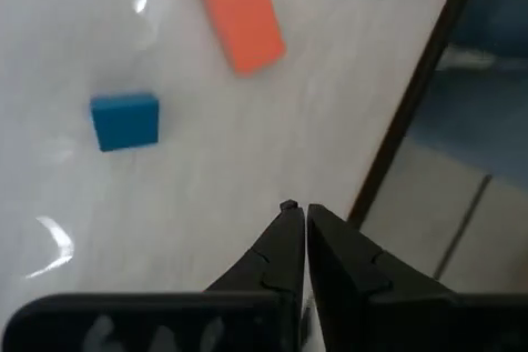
width across the blue block @ (127,113) (inches) = 1.2
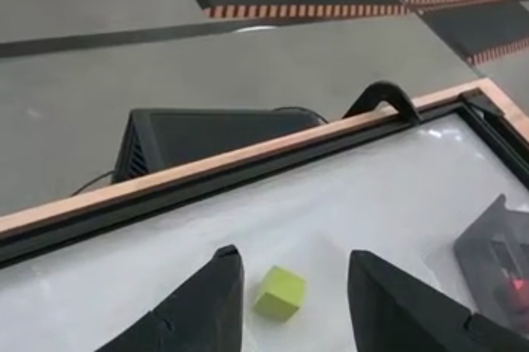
width across the yellow-green brick (inches) = 1.4
